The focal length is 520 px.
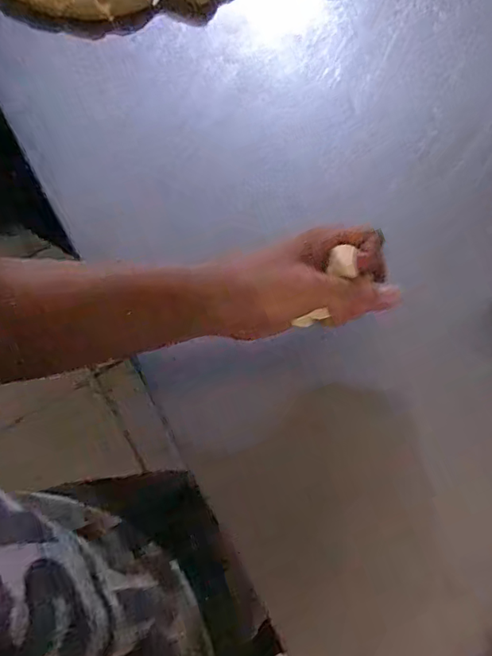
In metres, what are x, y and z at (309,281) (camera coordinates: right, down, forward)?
(0.042, -0.030, 0.318)

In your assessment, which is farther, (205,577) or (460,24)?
(460,24)

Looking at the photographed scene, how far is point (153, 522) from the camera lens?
0.41m

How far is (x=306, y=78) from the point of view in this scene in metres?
0.49

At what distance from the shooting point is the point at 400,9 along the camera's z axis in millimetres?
482

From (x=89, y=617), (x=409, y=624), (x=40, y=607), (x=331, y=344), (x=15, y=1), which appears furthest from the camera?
(x=15, y=1)

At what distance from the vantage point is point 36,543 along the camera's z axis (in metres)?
0.25

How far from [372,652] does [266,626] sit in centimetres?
7.7

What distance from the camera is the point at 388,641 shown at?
0.37 m

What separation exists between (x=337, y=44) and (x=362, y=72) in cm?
3.7

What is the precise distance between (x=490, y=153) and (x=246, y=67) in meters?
0.26

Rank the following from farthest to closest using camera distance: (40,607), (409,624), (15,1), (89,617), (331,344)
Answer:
(15,1)
(331,344)
(409,624)
(89,617)
(40,607)

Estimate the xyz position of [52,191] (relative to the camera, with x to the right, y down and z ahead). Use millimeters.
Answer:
(-211, -161, 643)

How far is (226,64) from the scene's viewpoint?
20.19 inches

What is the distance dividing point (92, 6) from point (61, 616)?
1.789 feet

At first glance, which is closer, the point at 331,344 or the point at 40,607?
the point at 40,607

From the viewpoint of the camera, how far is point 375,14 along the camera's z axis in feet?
1.59

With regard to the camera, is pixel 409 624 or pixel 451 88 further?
pixel 451 88

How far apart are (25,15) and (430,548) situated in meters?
0.64

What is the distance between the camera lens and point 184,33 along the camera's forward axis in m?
0.54

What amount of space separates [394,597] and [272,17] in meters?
0.54

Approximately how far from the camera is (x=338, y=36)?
1.589ft

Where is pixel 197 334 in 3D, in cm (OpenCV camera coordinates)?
(-2.7, 0.3, 35.7)
